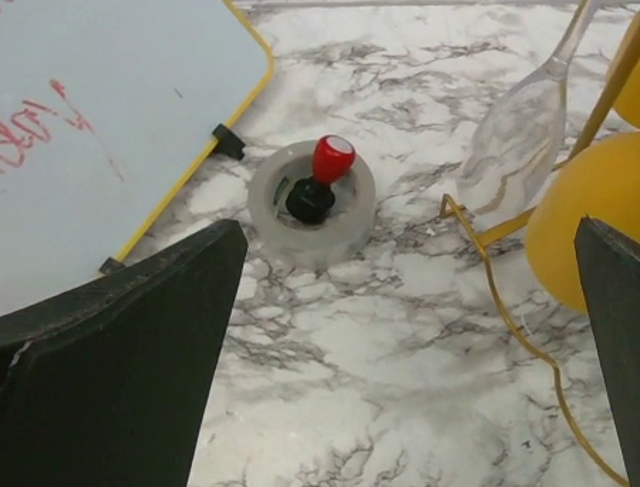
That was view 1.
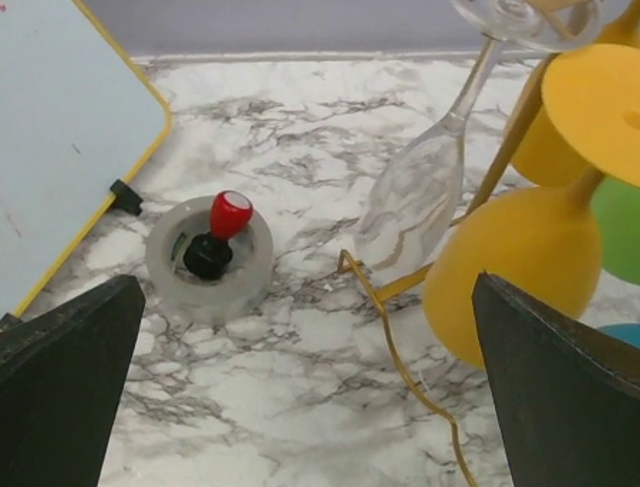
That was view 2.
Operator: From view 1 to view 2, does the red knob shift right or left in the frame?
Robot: left
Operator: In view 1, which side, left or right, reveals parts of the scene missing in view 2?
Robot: left
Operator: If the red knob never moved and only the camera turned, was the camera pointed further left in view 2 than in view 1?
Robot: no
